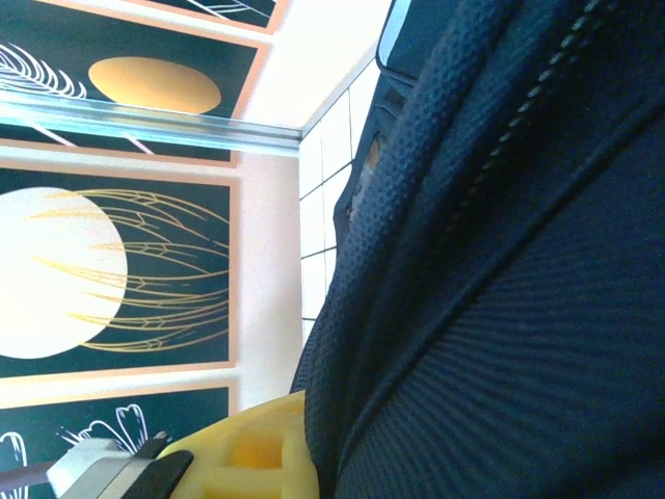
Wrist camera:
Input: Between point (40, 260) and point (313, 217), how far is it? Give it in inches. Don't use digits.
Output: sixteen inches
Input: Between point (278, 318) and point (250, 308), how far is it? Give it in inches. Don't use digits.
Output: two inches
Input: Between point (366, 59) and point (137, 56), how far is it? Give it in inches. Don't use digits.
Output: eleven inches
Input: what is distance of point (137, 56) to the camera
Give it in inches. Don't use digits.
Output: twenty inches
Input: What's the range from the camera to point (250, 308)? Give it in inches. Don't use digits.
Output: twenty-eight inches
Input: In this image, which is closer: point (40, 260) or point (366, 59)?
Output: point (366, 59)
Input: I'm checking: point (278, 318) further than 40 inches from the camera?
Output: no
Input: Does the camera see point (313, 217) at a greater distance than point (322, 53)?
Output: yes
